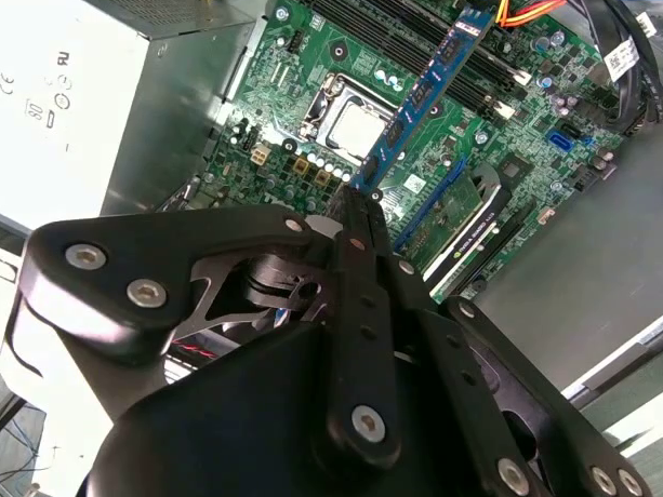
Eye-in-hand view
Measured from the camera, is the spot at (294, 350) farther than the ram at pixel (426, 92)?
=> no
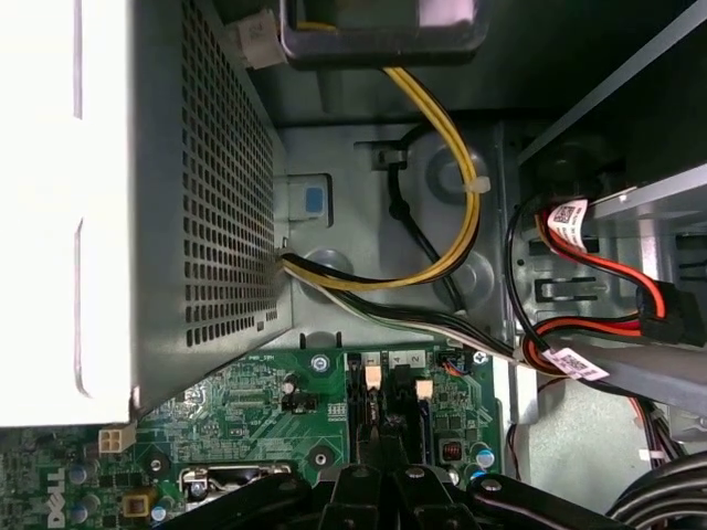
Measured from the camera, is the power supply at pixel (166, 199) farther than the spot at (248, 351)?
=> no
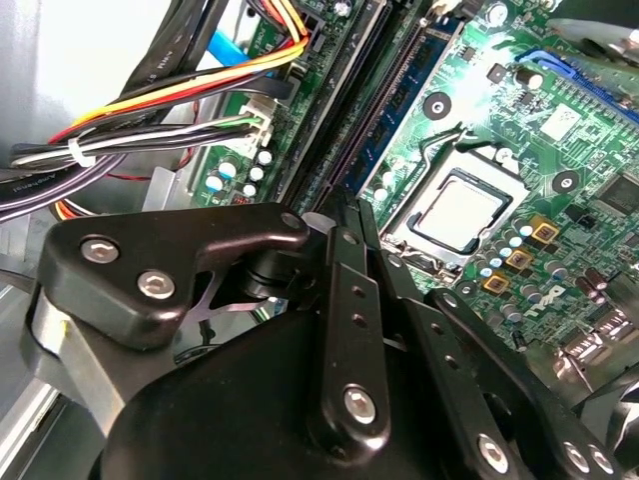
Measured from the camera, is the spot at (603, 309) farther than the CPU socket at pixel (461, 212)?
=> yes
